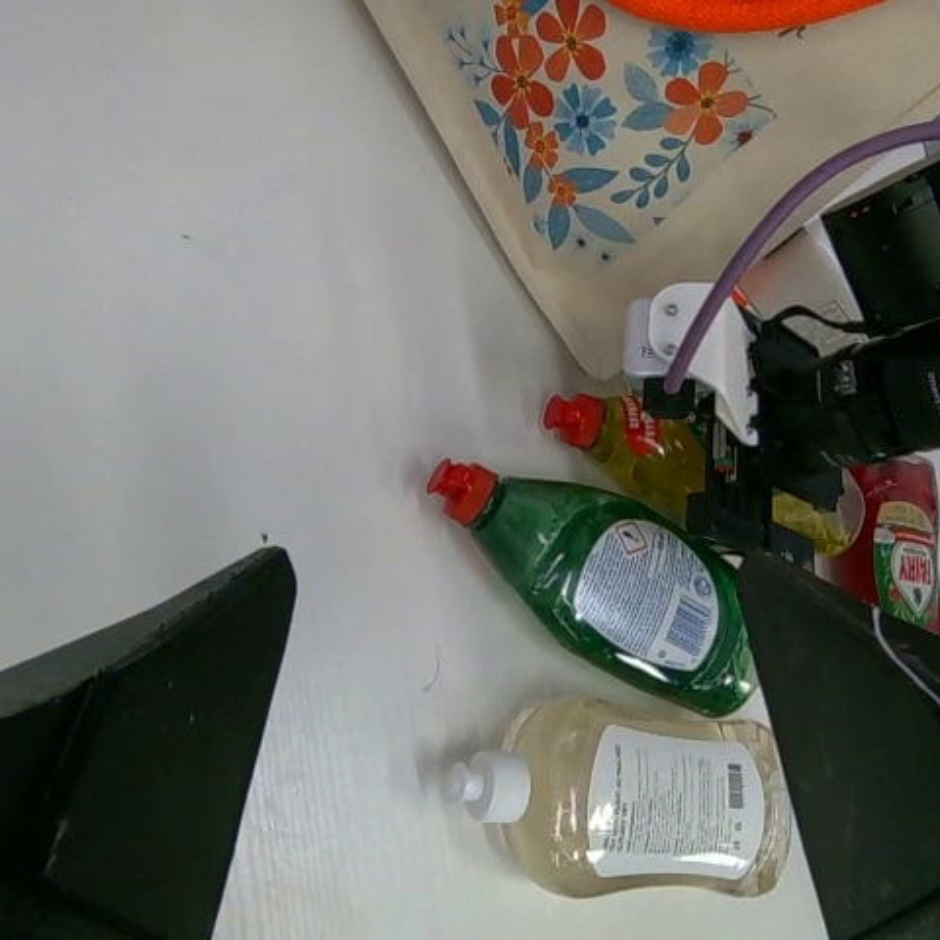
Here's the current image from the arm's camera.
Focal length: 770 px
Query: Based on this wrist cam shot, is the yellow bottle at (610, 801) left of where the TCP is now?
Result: Nope
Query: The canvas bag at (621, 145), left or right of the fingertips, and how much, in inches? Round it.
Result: 2 inches right to line up with the canvas bag at (621, 145).
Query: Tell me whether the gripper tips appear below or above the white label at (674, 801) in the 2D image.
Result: In the 2D image, the gripper tips are above the white label at (674, 801).
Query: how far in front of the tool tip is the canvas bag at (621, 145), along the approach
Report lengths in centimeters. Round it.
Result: Approx. 30 centimeters.
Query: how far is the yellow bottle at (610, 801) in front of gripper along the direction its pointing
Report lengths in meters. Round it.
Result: Around 0.03 meters to go.
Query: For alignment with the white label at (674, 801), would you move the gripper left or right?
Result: My answer: right.
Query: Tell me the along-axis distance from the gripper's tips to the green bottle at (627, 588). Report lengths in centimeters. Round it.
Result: Something like 13 centimeters.
